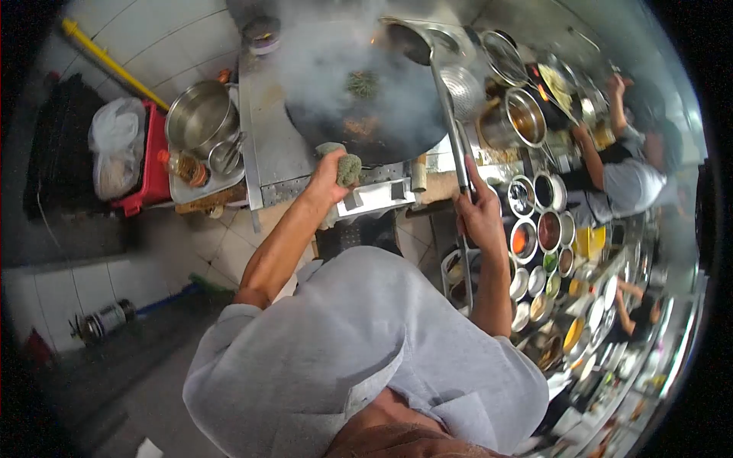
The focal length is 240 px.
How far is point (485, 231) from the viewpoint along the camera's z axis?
0.328 meters

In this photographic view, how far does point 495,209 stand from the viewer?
331 millimetres

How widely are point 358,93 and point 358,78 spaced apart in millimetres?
48

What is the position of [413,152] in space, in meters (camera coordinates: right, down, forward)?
(0.131, -0.150, 0.513)

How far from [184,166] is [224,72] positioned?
775 millimetres

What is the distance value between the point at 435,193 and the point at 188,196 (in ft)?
2.829

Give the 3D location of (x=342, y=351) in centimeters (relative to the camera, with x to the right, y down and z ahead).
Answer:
(-1.4, 13.3, 20.6)

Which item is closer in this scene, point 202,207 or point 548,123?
point 202,207

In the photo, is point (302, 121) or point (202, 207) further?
point (202, 207)

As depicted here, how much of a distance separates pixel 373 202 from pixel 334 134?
248 millimetres

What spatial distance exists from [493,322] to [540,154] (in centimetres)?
90.0

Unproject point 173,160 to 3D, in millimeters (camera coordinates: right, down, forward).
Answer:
(-545, -169, 526)

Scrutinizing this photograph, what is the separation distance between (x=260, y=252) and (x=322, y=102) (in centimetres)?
40.6

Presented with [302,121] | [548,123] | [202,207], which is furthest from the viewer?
[548,123]

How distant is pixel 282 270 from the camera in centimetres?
41.7

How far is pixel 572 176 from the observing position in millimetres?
811

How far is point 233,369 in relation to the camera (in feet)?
0.552

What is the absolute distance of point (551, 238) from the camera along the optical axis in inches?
28.16

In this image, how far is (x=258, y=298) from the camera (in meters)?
0.373

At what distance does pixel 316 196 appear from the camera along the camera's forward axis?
1.352 ft

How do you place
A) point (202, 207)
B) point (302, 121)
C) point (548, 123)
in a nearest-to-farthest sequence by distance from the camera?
point (302, 121) → point (202, 207) → point (548, 123)

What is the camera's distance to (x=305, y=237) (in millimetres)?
429
